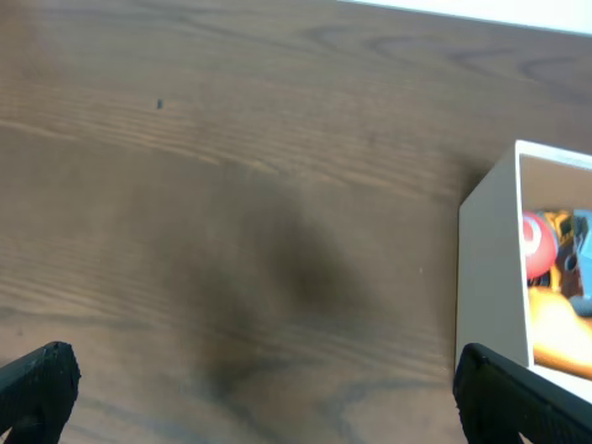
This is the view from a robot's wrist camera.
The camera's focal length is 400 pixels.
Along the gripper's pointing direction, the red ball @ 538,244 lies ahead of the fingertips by 206 mm.
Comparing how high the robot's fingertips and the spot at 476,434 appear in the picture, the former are higher.
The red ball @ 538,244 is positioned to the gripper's right.
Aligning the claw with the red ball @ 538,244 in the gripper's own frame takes 222 mm to the right and 83 mm down.
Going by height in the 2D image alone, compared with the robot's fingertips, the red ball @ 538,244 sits higher.
